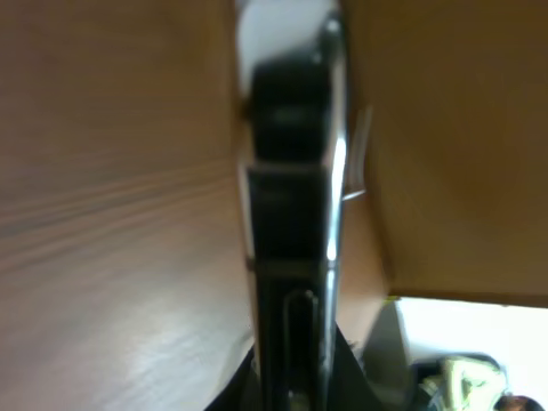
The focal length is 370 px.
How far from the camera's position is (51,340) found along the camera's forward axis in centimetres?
23.9

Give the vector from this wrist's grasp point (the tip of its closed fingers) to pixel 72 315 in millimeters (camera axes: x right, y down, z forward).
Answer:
(-137, 37, 156)

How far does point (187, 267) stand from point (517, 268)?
2.291ft

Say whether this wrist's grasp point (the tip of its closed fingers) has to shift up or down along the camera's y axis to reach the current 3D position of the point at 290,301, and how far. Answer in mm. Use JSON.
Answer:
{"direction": "up", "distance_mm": 18}

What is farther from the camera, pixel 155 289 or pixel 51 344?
pixel 155 289

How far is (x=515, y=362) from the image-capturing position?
6.226 ft

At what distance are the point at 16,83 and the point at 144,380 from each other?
220 millimetres

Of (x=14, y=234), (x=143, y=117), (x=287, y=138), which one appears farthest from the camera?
(x=143, y=117)

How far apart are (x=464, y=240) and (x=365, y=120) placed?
13.33 inches

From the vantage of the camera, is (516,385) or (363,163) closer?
(363,163)

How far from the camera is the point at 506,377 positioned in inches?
76.23

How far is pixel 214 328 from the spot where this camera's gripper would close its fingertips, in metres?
0.281

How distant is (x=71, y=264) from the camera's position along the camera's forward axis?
254 millimetres

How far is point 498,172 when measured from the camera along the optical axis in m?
0.691

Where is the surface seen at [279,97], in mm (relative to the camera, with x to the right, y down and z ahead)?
(1, -15, 52)

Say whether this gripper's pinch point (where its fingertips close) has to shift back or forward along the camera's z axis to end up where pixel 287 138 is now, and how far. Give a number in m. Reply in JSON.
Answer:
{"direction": "back", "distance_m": 0.041}

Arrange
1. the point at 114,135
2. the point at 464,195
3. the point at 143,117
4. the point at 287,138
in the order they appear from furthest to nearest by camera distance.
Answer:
the point at 464,195, the point at 143,117, the point at 114,135, the point at 287,138

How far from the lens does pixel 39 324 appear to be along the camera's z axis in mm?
234

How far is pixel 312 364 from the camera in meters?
0.068

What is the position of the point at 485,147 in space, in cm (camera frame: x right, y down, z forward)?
(41.7, -11.4, 69.2)

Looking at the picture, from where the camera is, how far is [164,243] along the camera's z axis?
1.052 ft

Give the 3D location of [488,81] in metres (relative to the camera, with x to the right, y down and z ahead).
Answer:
(0.404, -0.234, 0.661)

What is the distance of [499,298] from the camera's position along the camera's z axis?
0.754 meters

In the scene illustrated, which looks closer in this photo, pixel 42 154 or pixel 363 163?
pixel 42 154

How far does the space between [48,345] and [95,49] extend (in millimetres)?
208

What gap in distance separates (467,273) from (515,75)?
41.4cm

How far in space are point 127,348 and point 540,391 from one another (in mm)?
2390
